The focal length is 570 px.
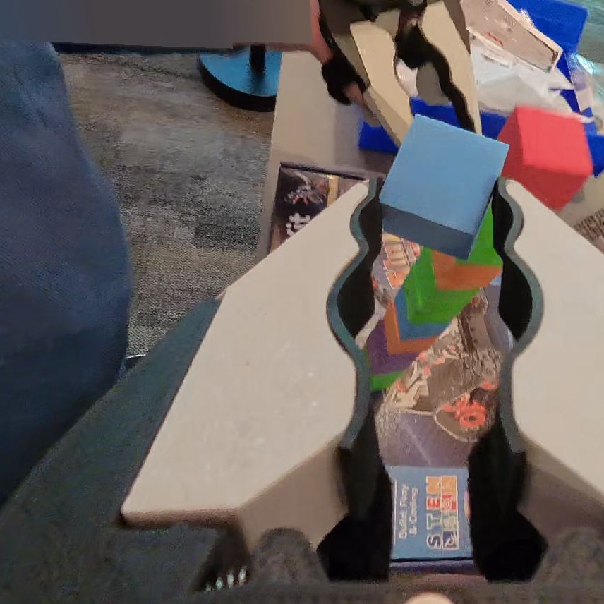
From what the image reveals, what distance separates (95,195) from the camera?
0.402 meters

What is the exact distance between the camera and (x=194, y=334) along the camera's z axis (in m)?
0.093

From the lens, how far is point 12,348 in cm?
34.4

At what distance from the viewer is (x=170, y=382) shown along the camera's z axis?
86mm

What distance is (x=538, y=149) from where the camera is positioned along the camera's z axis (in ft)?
0.563

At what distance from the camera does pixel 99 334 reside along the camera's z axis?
426mm

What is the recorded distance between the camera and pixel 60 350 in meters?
0.384

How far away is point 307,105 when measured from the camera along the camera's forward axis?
0.623 m
